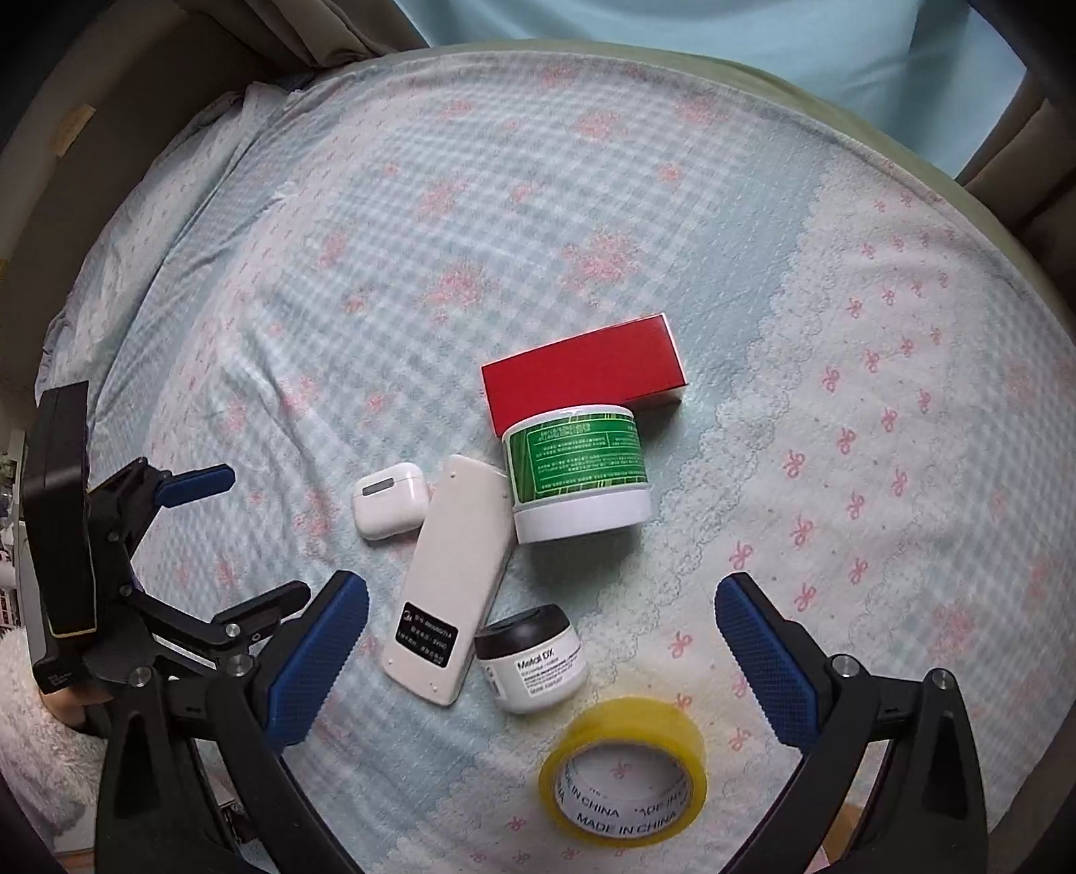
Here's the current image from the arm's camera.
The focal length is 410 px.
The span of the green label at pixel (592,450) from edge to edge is 1.3in.
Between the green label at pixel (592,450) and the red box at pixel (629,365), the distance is 2.1in.
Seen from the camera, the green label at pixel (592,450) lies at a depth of 7.1in.
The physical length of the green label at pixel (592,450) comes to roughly 2.4in.
